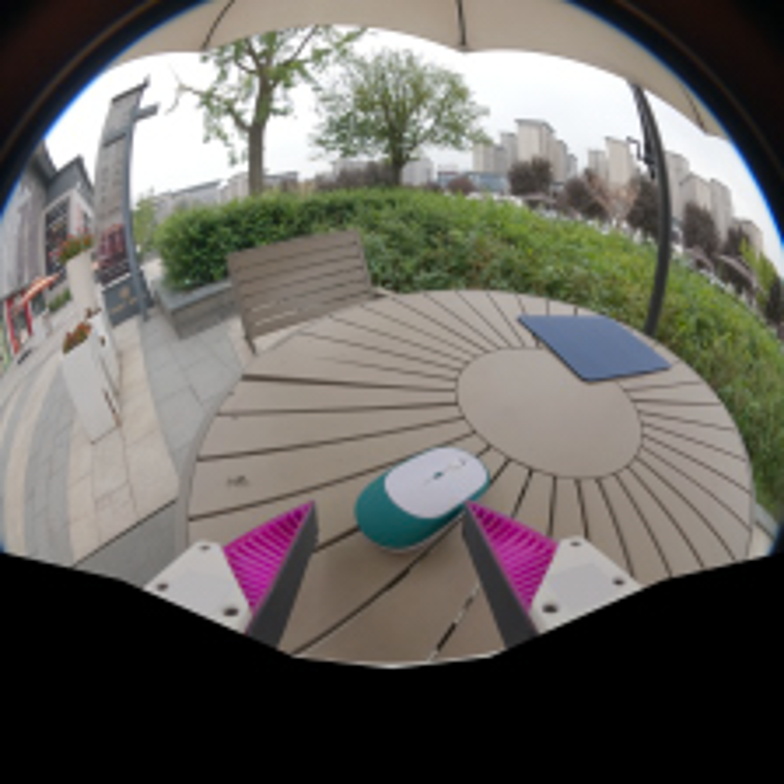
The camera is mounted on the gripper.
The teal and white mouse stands 3 cm high.
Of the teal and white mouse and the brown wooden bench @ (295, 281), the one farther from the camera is the brown wooden bench.
